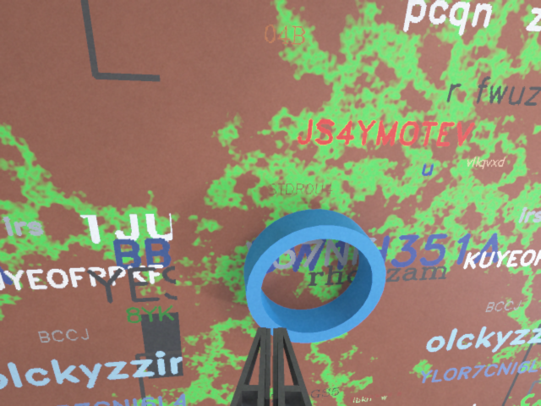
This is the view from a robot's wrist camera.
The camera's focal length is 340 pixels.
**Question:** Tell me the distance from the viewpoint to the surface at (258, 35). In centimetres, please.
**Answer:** about 18.0 centimeters

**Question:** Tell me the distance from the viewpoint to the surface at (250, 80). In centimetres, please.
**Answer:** about 18.8 centimeters

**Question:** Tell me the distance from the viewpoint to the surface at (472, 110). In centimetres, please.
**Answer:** about 21.4 centimeters

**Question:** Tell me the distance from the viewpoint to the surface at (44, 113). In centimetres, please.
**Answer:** about 18.0 centimeters

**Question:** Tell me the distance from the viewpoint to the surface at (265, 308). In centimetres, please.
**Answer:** about 22.8 centimeters

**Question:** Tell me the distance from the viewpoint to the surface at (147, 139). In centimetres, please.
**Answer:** about 19.3 centimeters

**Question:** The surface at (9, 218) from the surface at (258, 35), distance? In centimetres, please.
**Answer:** about 17.9 centimeters

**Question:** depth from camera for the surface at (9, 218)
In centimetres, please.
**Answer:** about 20.0 centimeters

